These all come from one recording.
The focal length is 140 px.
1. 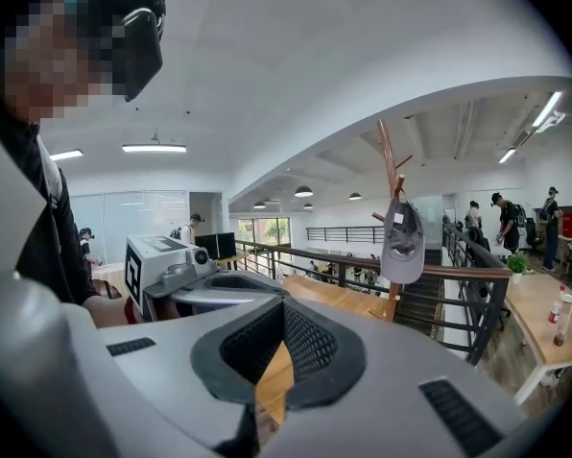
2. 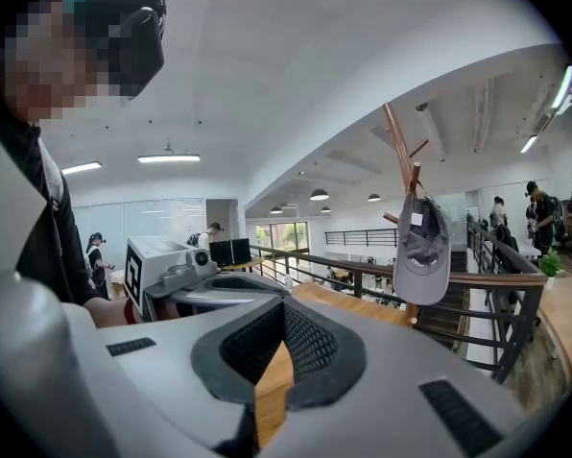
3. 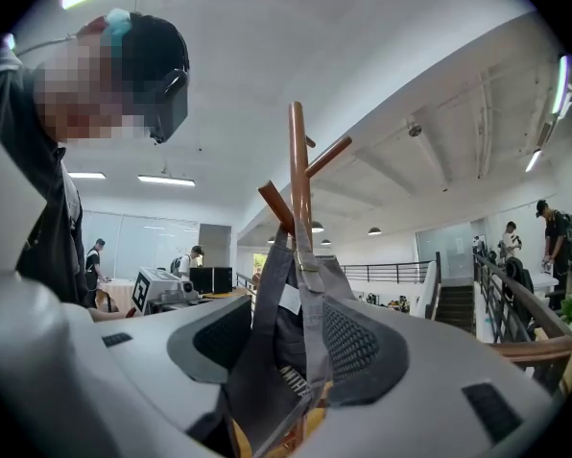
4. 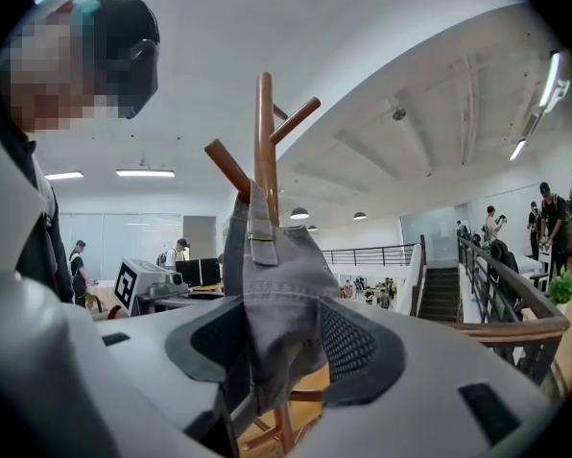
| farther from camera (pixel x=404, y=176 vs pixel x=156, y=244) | Pixel x=404, y=176 |
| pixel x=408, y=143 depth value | 2.67 meters |
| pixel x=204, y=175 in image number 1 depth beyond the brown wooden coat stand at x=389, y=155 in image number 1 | 2.93 meters |
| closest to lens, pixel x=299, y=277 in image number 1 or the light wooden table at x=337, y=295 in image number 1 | The light wooden table at x=337, y=295 in image number 1 |
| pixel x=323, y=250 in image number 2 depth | 8.13 meters |
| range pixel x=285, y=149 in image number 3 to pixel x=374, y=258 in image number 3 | 6.18 meters |
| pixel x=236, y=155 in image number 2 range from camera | 3.71 meters |
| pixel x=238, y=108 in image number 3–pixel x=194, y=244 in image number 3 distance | 3.19 meters |
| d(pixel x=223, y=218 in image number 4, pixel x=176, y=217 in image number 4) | 1.22 meters |
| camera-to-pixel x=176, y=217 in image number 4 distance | 3.14 meters |
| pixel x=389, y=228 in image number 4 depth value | 5.24 meters |
